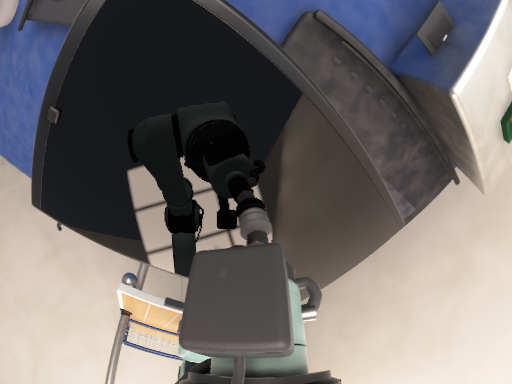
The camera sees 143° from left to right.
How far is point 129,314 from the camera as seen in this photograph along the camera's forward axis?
1.834ft

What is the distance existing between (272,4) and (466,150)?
1.422 ft

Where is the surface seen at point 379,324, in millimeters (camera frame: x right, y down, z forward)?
(748, 803, 897)

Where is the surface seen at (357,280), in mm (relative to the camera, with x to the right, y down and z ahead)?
(713, 621, 1222)

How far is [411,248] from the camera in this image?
3.126 feet

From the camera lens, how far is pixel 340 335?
1.093 meters

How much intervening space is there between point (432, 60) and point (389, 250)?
1235 millimetres

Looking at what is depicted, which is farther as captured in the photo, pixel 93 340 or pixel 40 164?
pixel 93 340

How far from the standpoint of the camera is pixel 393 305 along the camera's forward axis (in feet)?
2.906

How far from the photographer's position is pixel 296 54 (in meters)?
0.273

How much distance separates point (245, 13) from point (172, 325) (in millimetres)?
918

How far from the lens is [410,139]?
355 mm

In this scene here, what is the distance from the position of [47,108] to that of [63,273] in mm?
2005

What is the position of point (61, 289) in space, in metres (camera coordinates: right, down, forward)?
(-1.616, 0.810, 1.003)

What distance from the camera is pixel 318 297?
81 mm

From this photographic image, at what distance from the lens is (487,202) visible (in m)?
0.567

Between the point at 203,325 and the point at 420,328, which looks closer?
the point at 203,325

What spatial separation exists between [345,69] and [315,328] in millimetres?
1681

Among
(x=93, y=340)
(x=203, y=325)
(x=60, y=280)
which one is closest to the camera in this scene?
(x=203, y=325)

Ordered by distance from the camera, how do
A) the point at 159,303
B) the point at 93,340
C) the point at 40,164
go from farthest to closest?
the point at 93,340 → the point at 159,303 → the point at 40,164

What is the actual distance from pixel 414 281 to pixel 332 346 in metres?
0.733

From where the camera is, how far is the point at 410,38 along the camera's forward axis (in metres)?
0.238

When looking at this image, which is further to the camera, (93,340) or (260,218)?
(93,340)
